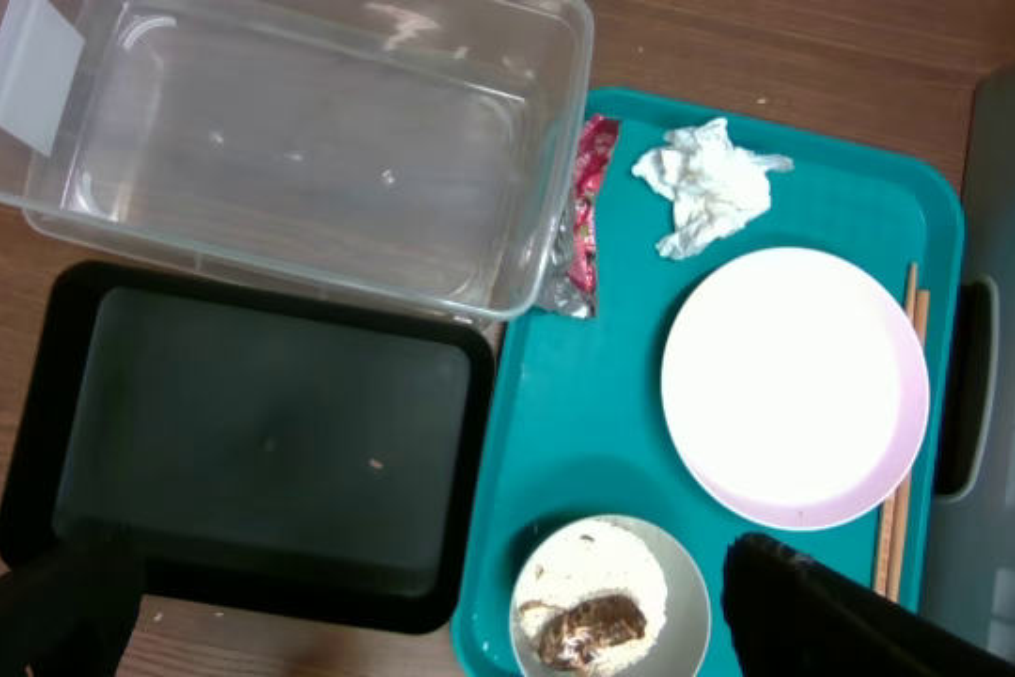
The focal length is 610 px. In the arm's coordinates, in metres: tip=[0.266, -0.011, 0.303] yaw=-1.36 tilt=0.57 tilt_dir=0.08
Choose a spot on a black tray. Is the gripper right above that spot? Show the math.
Black tray: pixel (252, 424)
Where the gripper would land: (394, 440)
Error right in the picture ≈ -0.092 m
Error up in the picture ≈ 0.010 m
Picture right, in the arm's axes = (cos(yaw), sin(yaw)) = (cos(-1.36), sin(-1.36)) = (0.209, -0.978)
Picture up, in the arm's axes = (-sin(yaw), cos(yaw)) = (0.978, 0.209)
Move = error right * picture right + error up * picture up = -0.092 * (0.209, -0.978) + 0.010 * (0.978, 0.209) = (-0.009, 0.092) m
Goal = tip + move = (0.266, -0.011) + (-0.009, 0.092) = (0.257, 0.081) m
Length of the move = sqrt((-0.009)^2 + 0.092^2) = 0.092 m
Lined up (within 0.02 m)? 0.092 >= 0.02, so no
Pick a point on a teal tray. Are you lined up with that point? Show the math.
Teal tray: pixel (581, 459)
Where the gripper would land: (394, 440)
Error right in the picture ≈ 0.125 m
Error up in the picture ≈ -0.011 m
Picture right, in the arm's axes = (cos(yaw), sin(yaw)) = (cos(-1.36), sin(-1.36)) = (0.209, -0.978)
Picture up, in the arm's axes = (-sin(yaw), cos(yaw)) = (0.978, 0.209)
Move = error right * picture right + error up * picture up = 0.125 * (0.209, -0.978) + (-0.011) * (0.978, 0.209) = (0.015, -0.125) m
Goal = tip + move = (0.266, -0.011) + (0.015, -0.125) = (0.281, -0.136) m
Length of the move = sqrt(0.015^2 + (-0.125)^2) = 0.126 m
Lined up (within 0.02 m)? 0.126 >= 0.02, so no
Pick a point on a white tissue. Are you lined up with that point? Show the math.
White tissue: pixel (703, 172)
Where the gripper would land: (394, 440)
Error right in the picture ≈ 0.200 m
Error up in the picture ≈ 0.179 m
Picture right, in the arm's axes = (cos(yaw), sin(yaw)) = (cos(-1.36), sin(-1.36)) = (0.209, -0.978)
Picture up, in the arm's axes = (-sin(yaw), cos(yaw)) = (0.978, 0.209)
Move = error right * picture right + error up * picture up = 0.200 * (0.209, -0.978) + 0.179 * (0.978, 0.209) = (0.217, -0.158) m
Goal = tip + move = (0.266, -0.011) + (0.217, -0.158) = (0.483, -0.169) m
Length of the move = sqrt(0.217^2 + (-0.158)^2) = 0.268 m
Lined up (within 0.02 m)? 0.268 >= 0.02, so no
